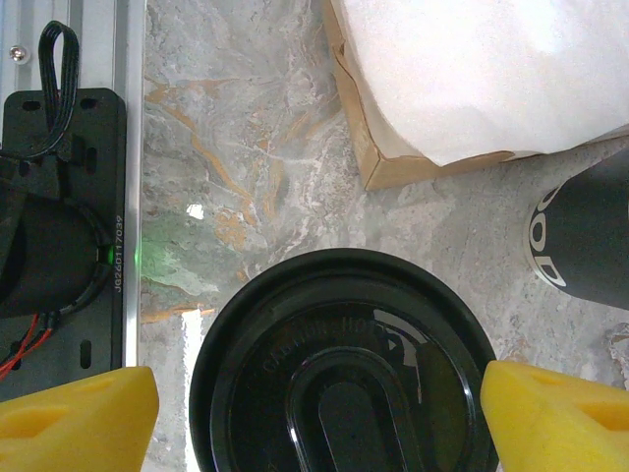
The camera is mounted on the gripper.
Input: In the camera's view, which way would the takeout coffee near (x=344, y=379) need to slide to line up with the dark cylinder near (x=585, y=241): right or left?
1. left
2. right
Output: 2
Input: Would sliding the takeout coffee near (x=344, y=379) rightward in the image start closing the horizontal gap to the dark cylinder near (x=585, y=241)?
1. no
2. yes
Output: 2
